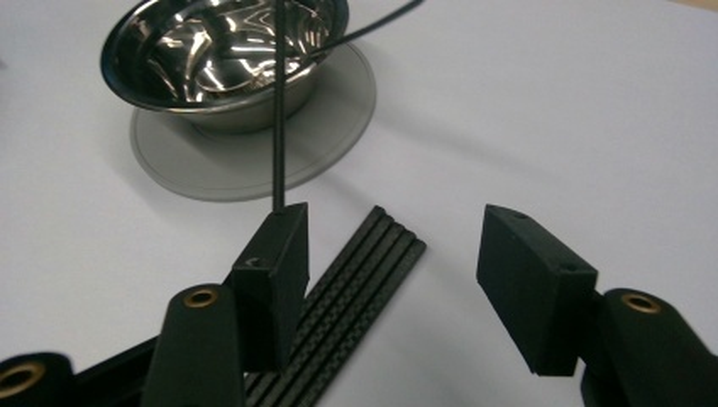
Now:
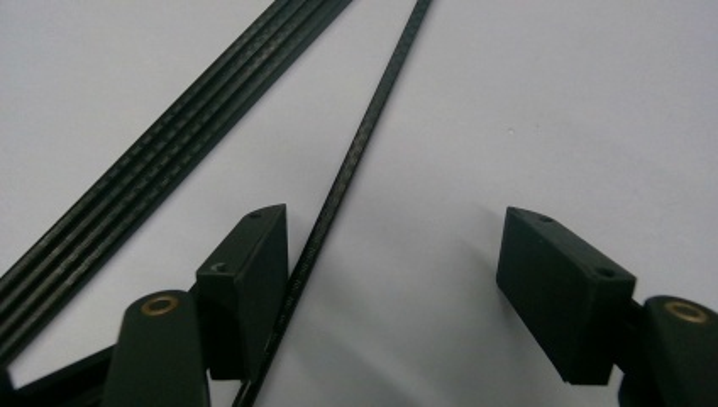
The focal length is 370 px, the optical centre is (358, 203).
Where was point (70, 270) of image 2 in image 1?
out of view
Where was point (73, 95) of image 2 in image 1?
out of view
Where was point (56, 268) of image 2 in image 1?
out of view
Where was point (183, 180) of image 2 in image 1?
out of view
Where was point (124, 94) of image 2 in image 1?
out of view
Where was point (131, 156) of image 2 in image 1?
out of view
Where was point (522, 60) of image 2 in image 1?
out of view
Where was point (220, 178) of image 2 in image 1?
out of view
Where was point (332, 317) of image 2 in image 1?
out of view
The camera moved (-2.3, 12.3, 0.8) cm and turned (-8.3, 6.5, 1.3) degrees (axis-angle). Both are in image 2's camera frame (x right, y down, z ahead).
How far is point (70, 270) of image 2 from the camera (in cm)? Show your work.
Same point in image 1: out of view, so can't triangulate
Estimated depth ≈ 10.8 cm
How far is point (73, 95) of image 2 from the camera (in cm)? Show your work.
Same point in image 1: out of view, so can't triangulate
Estimated depth ≈ 13.5 cm
